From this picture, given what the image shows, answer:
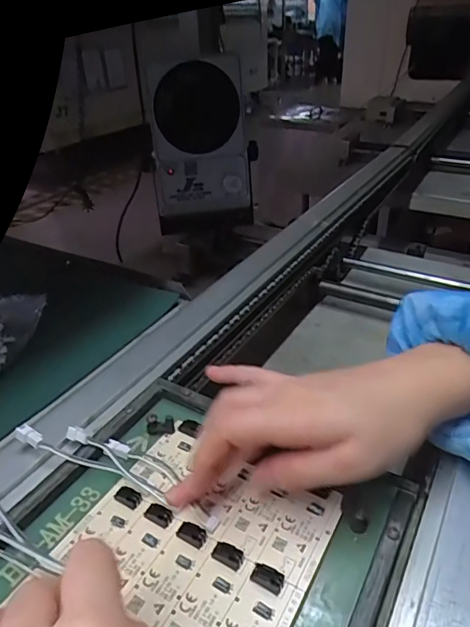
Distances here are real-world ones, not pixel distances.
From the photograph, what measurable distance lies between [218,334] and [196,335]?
0.086 ft

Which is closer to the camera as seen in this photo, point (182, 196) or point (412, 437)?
point (412, 437)

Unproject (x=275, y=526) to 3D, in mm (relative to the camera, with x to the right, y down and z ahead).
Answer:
(23, 124, 271)

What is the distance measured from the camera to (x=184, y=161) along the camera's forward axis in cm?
65.9

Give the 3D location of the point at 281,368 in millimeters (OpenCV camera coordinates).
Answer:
(54, 63, 536)

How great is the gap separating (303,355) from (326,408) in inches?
12.16

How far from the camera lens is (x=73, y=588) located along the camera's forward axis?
0.164 m

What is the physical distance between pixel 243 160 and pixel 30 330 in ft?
1.307

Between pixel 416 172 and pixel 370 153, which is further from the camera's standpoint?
pixel 370 153

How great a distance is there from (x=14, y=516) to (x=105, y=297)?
26.0cm

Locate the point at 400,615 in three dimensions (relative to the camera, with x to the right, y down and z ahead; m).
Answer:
(0.081, 0.147, 0.228)

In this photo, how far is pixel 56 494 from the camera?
287 mm

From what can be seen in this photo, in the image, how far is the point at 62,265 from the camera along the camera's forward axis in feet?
1.776

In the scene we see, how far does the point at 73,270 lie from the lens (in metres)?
0.532

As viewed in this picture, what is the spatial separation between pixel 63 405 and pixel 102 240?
180.3cm

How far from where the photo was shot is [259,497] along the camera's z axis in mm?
285

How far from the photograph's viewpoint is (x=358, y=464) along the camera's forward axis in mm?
243

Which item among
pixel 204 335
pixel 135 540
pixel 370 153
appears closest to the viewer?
pixel 135 540

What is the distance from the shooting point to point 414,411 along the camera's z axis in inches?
9.98

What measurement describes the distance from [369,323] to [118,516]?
43.2 cm

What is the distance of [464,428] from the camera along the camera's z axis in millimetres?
278

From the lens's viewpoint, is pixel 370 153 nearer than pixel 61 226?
Yes

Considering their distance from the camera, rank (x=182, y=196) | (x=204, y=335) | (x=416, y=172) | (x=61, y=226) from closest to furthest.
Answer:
(x=204, y=335), (x=182, y=196), (x=416, y=172), (x=61, y=226)
